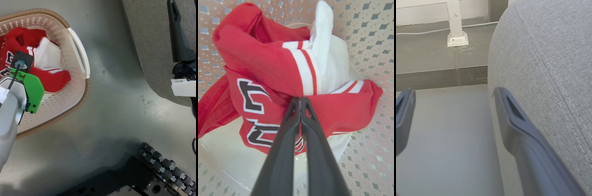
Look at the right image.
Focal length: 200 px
1. Tell me the distance from the viewpoint to the spot at (x=442, y=134).
Roughly 19.9 in.
2. Tell me how far into the scene the spot at (x=548, y=169) sits, measured from the camera.
Estimated at 2.9 in.
3. Can you tell how far the spot at (x=462, y=57) is from the camera?
Somewhere near 23.6 in.
4. distance the spot at (x=464, y=72) and the spot at (x=511, y=39)
Best guess: 13.0 in.
5. From where the camera stands, is the spot at (x=511, y=39) or the spot at (x=464, y=72) closer?
The closer one is the spot at (x=511, y=39).
